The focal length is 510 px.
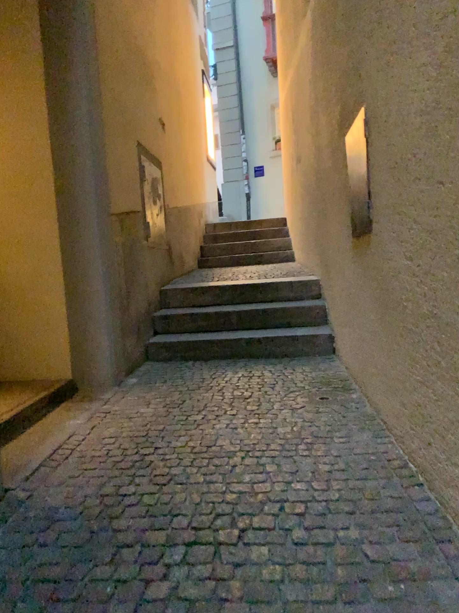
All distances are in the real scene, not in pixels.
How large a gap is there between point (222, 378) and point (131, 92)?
87.8 inches

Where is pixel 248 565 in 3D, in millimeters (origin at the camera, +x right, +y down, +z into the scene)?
(46, 617, 1217)

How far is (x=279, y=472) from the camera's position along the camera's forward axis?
1.74 metres

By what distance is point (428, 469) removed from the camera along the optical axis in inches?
59.7

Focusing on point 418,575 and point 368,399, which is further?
point 368,399

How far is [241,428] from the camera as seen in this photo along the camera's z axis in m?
2.19

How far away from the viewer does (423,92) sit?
4.49 ft

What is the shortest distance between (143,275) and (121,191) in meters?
0.68

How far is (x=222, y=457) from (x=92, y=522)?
0.56 m

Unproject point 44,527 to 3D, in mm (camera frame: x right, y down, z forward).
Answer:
(-526, 628, 1452)

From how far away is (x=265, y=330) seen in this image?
3896 mm

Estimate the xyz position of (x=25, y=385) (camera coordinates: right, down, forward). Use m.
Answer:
(-1.17, 0.45, 2.92)

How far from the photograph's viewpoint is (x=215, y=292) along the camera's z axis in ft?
14.7

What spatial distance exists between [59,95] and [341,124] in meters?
1.64

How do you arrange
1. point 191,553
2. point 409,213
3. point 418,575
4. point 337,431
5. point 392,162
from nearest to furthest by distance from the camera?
point 418,575
point 191,553
point 409,213
point 392,162
point 337,431

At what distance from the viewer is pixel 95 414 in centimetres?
250

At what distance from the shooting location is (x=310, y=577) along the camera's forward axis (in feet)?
3.84

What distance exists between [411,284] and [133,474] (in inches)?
44.9

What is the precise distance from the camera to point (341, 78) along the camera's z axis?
2698 millimetres

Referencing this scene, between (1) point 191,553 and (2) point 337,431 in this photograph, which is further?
(2) point 337,431

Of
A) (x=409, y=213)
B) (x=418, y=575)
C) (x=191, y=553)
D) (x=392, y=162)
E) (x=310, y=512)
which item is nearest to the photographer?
(x=418, y=575)

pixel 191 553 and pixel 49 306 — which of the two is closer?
pixel 191 553

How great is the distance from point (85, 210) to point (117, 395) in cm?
109
